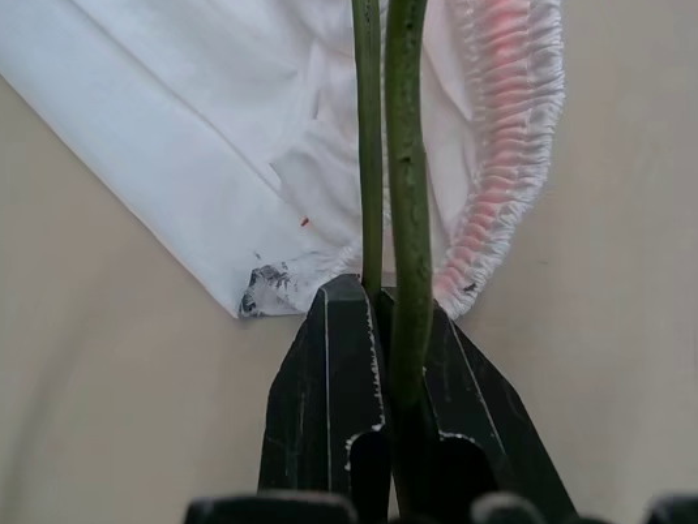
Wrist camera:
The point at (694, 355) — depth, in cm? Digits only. 16.3
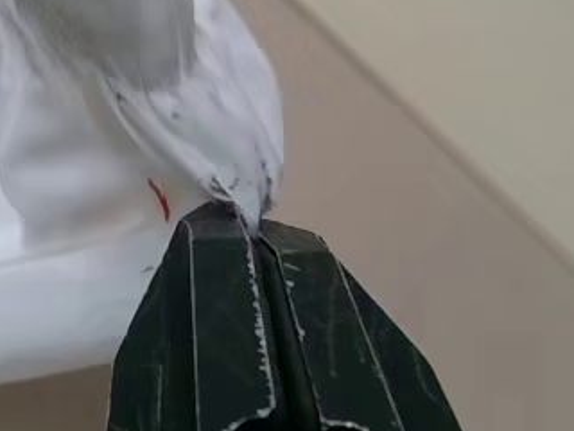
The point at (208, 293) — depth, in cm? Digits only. 7.0
